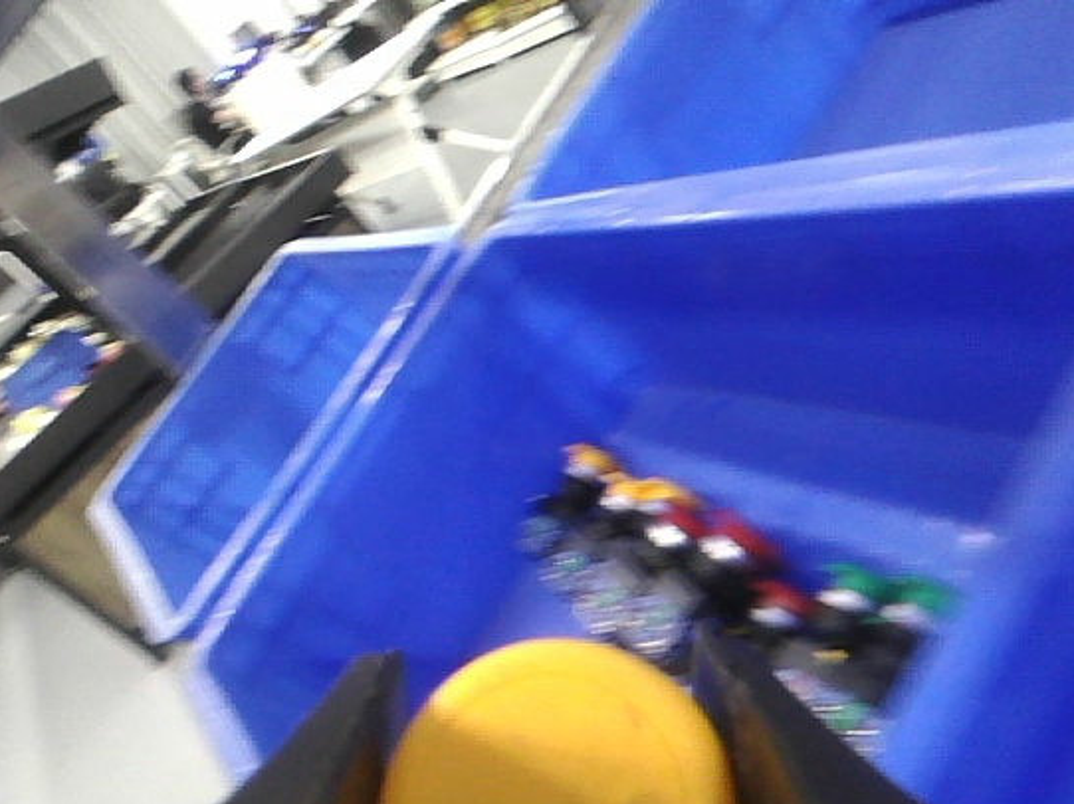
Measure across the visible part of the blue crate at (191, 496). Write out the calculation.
Physical size ~ 31.9 cm
Edge pixels: (128, 588), (372, 237)
Size in the image = sqrt((372 - 128)**2 + (588 - 237)**2) = 427 px
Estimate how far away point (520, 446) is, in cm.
62.5
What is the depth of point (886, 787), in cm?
8.2
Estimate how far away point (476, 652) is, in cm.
61.2
